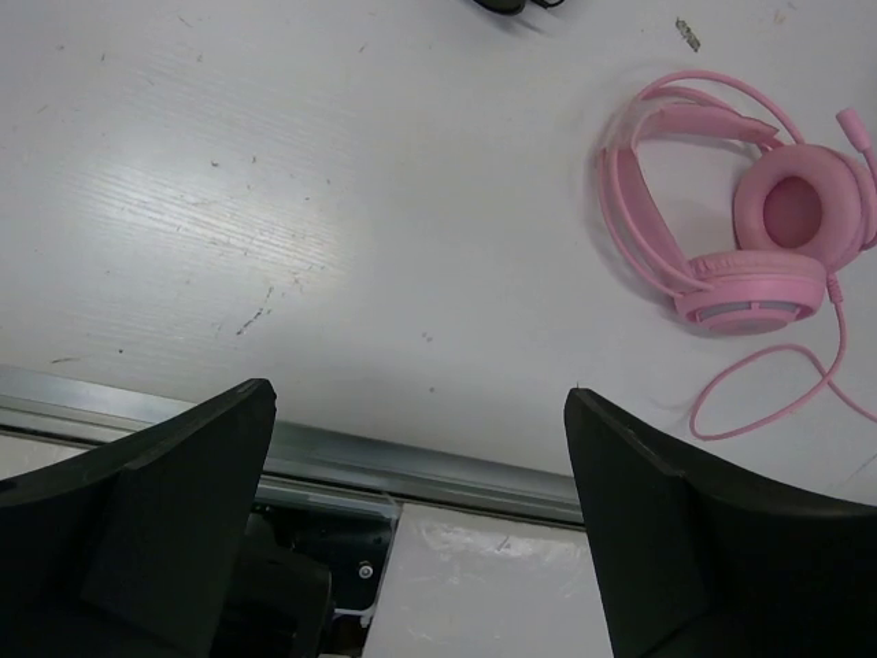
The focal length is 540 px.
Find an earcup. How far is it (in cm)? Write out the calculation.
Pixel: (762, 291)
Edge pixels: (685, 293), (824, 293)
Span in the image = 824 - 685 = 139 px
True span ≈ 9.6 cm
Depth = focal length · true span / span in the image = 540 · 9.6 / 139 = 37.3 cm
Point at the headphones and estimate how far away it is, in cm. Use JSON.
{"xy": [805, 202], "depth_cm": 41.4}
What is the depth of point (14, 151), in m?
0.330
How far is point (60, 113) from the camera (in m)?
0.335
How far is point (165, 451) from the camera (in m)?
0.094
